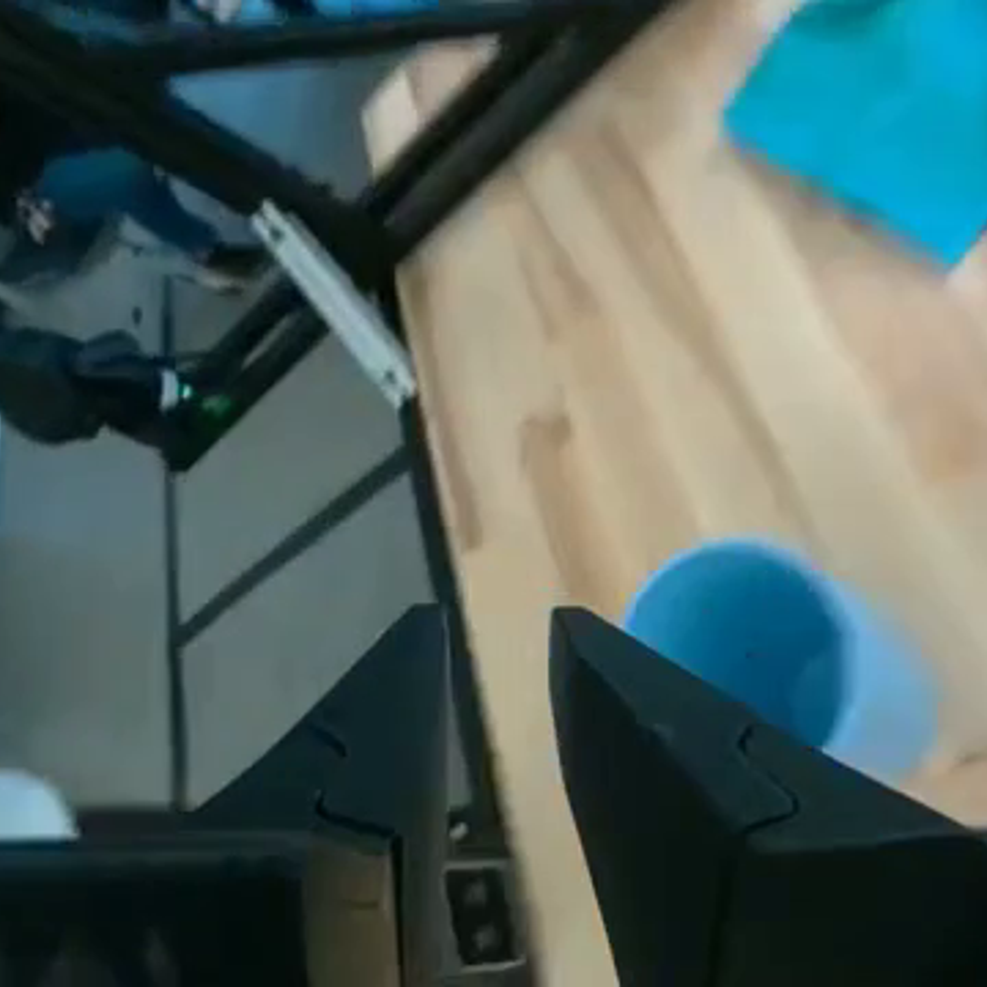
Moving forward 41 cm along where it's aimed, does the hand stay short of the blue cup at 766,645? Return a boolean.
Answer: False
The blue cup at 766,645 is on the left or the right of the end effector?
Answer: Right.
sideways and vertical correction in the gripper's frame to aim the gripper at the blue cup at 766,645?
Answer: Right: 10.7 cm, then down: 10.7 cm.
